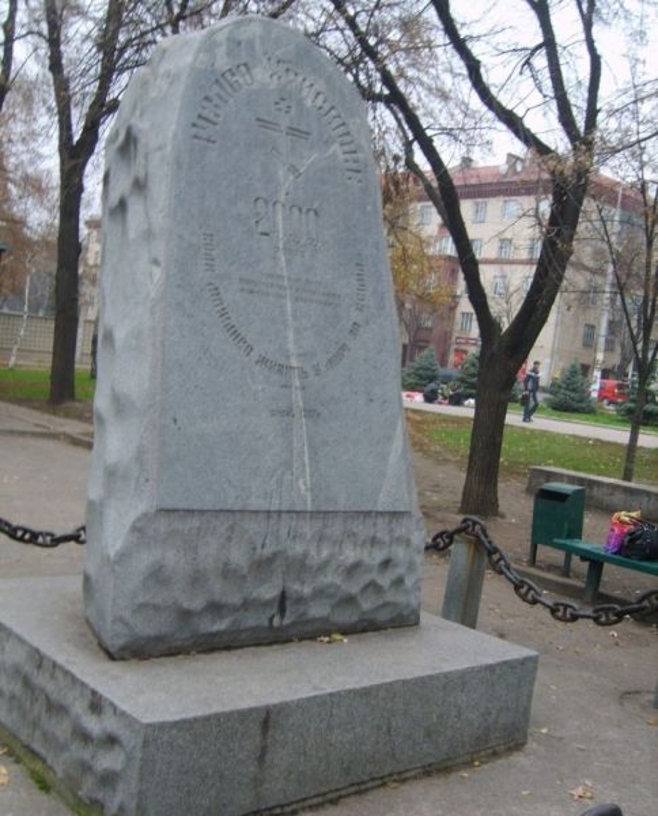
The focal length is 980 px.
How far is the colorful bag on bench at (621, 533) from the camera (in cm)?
770.7
